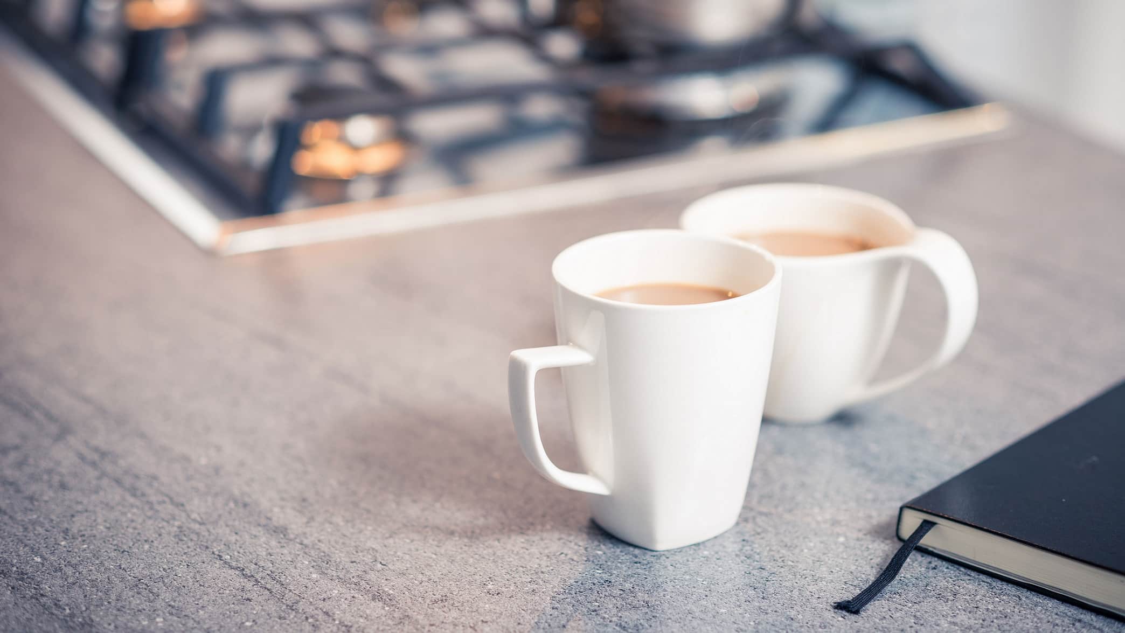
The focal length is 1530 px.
length (the mug rim near (x=801, y=189)): 0.099 meters
the notebook ribbon bookmark est. width: 0.005 meters
object width the tall white mug near (x=657, y=381): 0.094 meters
